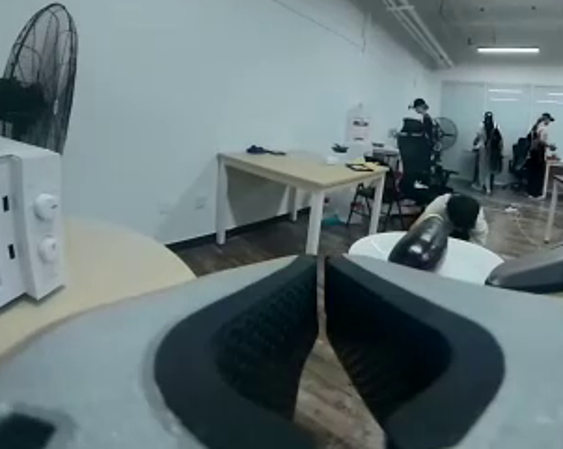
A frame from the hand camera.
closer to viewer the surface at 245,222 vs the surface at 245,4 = surface at 245,4
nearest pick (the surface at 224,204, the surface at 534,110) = surface at 224,204
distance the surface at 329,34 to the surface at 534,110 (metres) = 5.23
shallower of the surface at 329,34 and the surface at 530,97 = surface at 329,34
